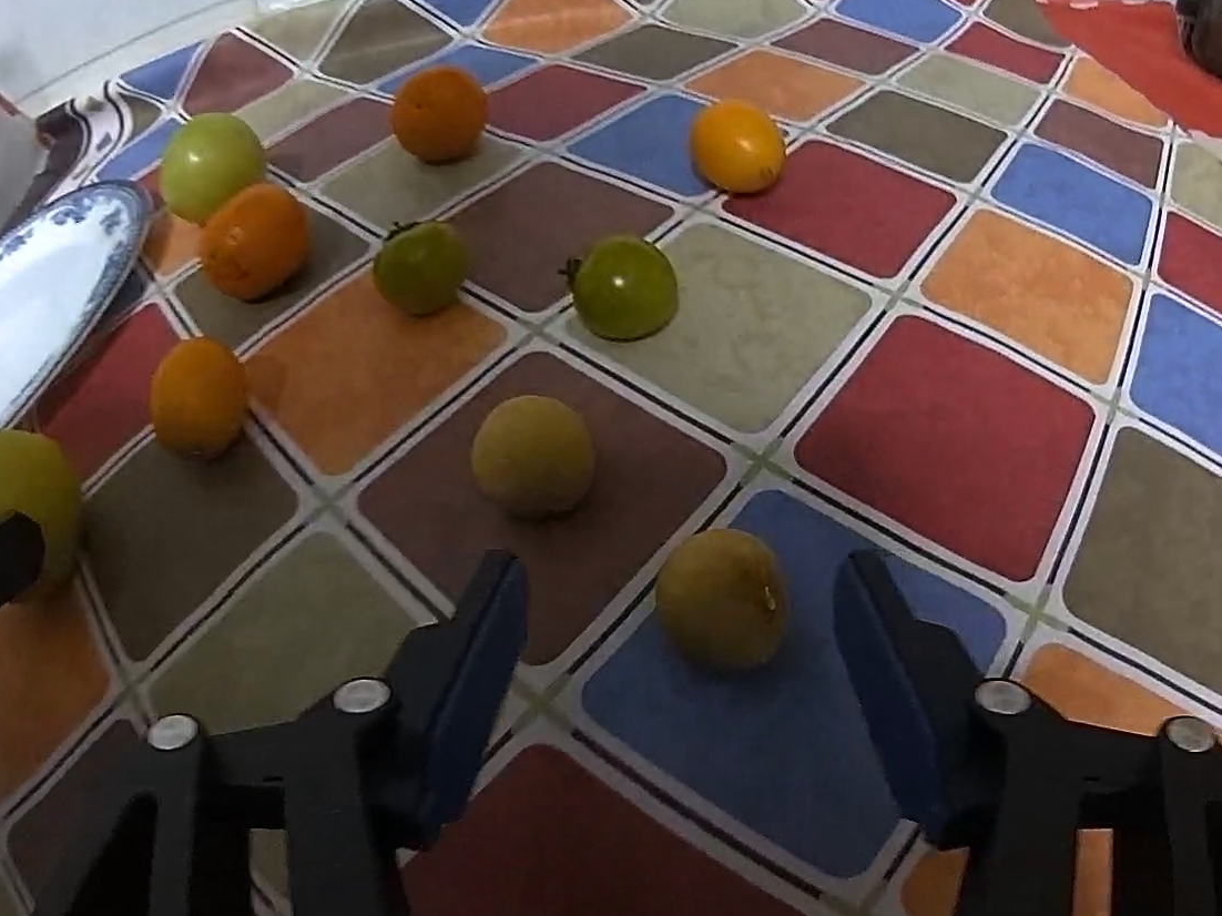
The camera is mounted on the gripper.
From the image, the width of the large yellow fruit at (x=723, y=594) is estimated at 25mm.
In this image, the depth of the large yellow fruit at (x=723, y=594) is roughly 121mm.
